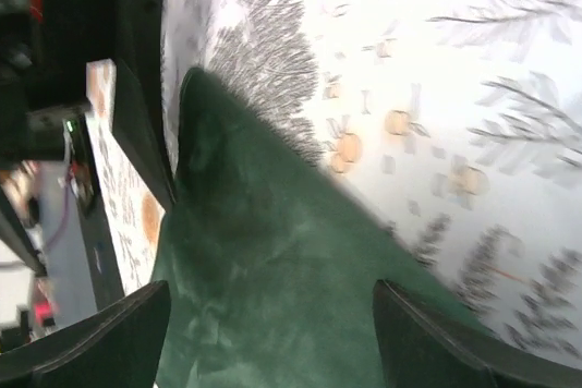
Given the gripper's current pointing direction, how far ahead of the fingertips is the napkin at (274,351)? A rough figure will do.

Approx. 1 centimetre.

